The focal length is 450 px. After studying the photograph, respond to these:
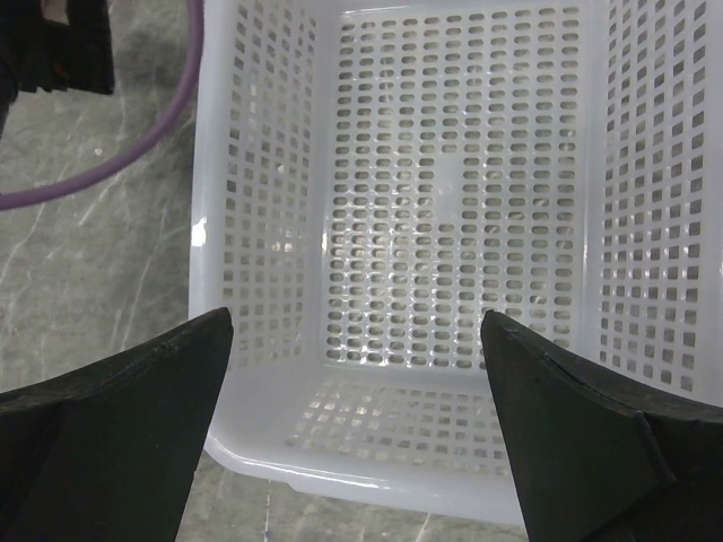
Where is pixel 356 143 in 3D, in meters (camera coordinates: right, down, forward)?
(-0.010, -0.093, 0.332)

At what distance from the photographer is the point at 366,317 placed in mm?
327

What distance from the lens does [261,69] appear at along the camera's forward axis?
0.272 meters

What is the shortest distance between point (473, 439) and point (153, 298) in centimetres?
27.8

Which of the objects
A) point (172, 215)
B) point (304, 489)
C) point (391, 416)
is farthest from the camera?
point (172, 215)

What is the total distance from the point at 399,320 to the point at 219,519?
0.715 ft

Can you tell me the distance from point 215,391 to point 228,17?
0.212 metres

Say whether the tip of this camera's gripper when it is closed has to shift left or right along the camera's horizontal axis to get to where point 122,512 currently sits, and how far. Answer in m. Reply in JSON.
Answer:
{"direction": "left", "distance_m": 0.044}

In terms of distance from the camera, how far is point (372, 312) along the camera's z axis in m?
0.325

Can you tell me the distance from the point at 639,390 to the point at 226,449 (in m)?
0.211

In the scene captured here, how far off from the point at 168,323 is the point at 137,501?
297mm

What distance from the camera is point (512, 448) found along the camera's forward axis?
0.121 m

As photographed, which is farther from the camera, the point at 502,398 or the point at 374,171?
the point at 374,171

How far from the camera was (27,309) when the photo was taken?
39.7 cm

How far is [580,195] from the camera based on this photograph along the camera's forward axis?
0.297 meters

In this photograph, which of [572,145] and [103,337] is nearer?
[572,145]

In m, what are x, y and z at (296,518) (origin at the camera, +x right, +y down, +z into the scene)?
(-0.057, 0.192, 0.338)

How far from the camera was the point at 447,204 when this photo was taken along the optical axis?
1.036ft

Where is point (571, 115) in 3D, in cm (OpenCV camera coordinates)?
(13.7, -10.4, 30.0)

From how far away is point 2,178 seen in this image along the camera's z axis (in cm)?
40.7

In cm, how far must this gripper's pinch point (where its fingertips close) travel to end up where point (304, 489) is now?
12.6

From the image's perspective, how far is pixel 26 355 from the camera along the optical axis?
396mm

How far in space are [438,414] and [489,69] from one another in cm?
23.9

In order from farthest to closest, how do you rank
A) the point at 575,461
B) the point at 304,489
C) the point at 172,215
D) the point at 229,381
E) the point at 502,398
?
the point at 172,215 > the point at 229,381 > the point at 304,489 > the point at 502,398 > the point at 575,461

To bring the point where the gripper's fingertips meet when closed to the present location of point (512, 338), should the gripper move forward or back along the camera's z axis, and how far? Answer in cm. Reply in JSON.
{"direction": "back", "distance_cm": 2.9}

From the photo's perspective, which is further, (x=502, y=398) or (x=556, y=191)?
(x=556, y=191)

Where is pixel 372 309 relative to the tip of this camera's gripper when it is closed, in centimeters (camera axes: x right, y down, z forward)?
(0.7, 1.2, 17.7)
